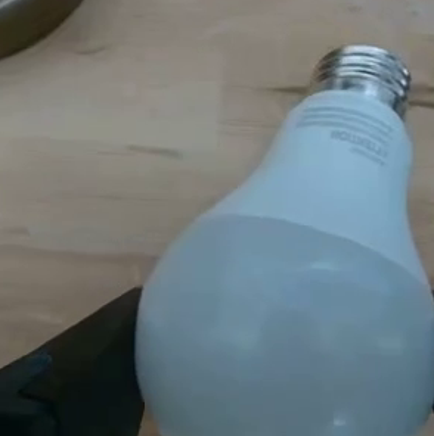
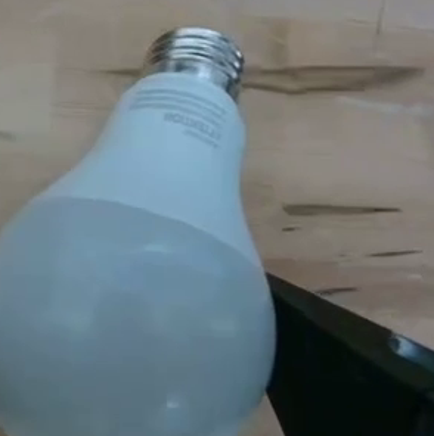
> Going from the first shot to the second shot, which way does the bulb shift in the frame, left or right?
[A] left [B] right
[A]
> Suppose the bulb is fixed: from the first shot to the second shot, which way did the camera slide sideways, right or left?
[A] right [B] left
[A]
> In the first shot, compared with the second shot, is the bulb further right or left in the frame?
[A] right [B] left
[A]
